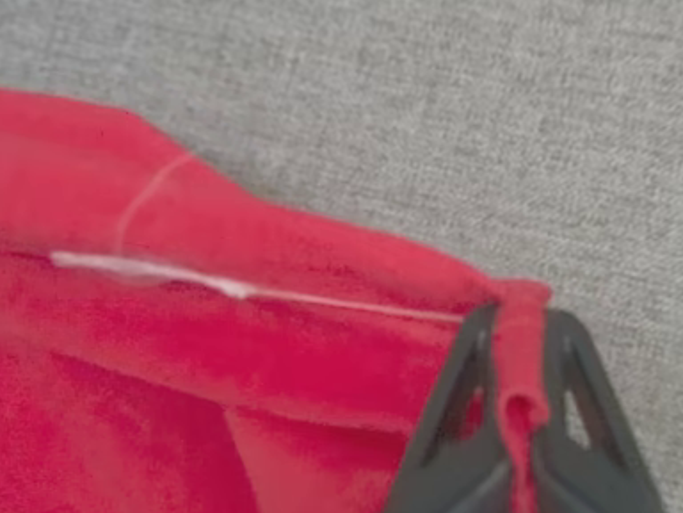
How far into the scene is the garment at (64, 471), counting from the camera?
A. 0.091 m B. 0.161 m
B
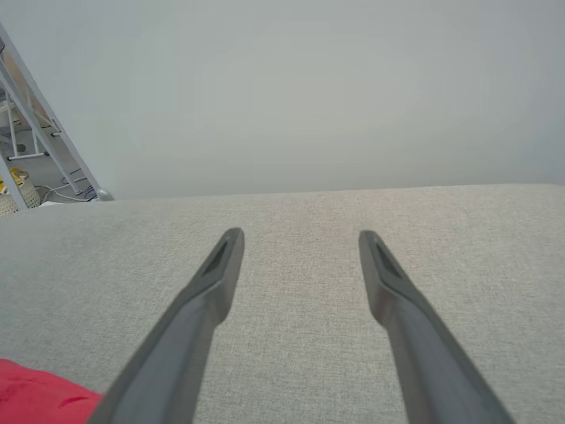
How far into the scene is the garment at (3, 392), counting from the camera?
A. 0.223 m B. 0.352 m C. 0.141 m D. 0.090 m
A
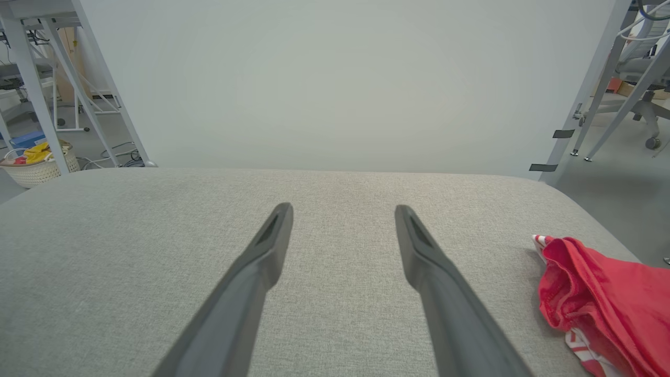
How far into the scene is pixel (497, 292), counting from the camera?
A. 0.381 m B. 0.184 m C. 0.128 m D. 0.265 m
D
